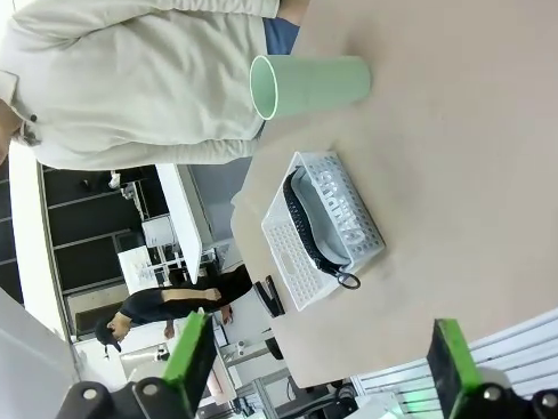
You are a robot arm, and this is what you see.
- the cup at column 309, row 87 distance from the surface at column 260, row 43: 388mm
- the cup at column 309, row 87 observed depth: 483mm
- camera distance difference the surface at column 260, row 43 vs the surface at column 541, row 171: 455mm
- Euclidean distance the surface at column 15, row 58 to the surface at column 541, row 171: 866mm
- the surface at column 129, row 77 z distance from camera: 743mm
